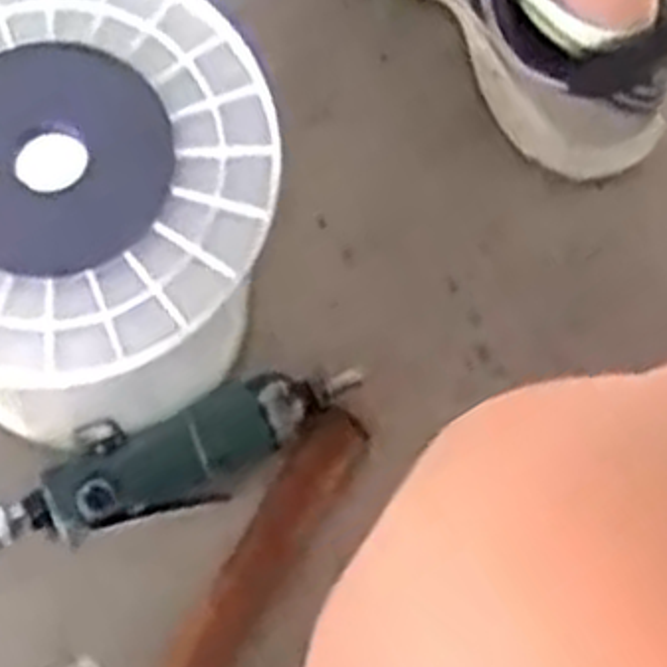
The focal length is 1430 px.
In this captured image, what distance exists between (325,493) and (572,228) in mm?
209

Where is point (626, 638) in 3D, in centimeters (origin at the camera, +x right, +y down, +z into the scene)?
(5.2, 5.4, 26.5)

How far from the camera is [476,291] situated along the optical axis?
80.9 cm

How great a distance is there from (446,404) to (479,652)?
1.703ft

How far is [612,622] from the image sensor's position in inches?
10.52

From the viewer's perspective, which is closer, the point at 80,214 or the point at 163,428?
the point at 80,214

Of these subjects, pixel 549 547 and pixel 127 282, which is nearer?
pixel 549 547

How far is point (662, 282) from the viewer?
820 millimetres

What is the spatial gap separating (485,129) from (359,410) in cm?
18.1

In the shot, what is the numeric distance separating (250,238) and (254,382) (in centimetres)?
19.5

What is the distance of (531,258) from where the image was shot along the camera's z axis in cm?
81.5

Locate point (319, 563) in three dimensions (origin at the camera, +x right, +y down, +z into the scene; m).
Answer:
(-0.008, 0.118, 0.753)

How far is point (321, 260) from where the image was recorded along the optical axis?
80.0 cm

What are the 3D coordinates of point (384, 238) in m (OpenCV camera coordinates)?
(0.029, -0.054, 0.808)

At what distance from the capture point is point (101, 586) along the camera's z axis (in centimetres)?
75.4

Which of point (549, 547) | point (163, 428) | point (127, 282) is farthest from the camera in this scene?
point (163, 428)

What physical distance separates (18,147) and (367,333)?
267mm

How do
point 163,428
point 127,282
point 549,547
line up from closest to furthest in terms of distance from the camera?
1. point 549,547
2. point 127,282
3. point 163,428

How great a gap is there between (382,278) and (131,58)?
245 mm

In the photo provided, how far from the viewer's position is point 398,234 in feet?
2.655

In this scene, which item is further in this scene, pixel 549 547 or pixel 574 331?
pixel 574 331

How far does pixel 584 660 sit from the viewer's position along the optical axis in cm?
26.6

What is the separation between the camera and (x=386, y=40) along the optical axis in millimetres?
832
